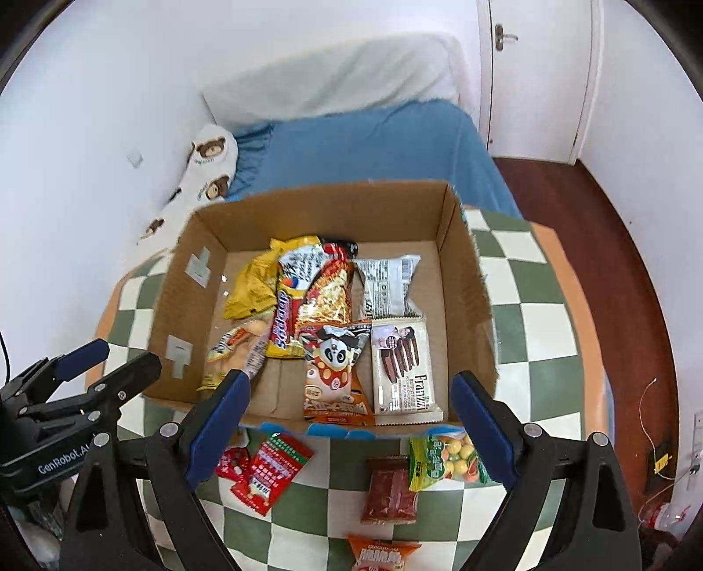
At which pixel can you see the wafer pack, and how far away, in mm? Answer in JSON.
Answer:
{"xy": [402, 369], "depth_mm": 267}

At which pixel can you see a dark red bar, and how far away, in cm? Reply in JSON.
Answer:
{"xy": [391, 492], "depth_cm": 24.1}

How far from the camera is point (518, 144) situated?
1.438 m

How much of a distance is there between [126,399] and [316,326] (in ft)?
0.670

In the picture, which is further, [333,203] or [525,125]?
[525,125]

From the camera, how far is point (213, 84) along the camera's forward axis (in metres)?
1.123

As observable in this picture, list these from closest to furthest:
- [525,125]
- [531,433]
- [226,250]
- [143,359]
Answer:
[531,433]
[143,359]
[226,250]
[525,125]

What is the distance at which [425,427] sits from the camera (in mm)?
178

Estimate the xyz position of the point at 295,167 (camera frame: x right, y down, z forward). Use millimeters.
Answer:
(-245, -590, 1106)

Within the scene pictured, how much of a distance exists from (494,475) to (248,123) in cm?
189.8

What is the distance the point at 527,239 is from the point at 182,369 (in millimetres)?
535

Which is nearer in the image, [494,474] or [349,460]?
[494,474]

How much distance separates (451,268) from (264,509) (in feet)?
1.251

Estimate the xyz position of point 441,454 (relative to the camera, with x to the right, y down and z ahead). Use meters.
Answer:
(0.096, 0.162, 0.237)

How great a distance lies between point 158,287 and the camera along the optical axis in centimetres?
40.2

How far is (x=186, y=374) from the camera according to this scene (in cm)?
29.3

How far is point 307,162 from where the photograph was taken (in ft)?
3.607

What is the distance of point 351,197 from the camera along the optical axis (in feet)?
0.983

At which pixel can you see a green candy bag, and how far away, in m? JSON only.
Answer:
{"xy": [440, 459], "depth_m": 0.235}

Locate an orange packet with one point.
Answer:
(382, 556)

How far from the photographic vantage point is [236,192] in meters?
1.125
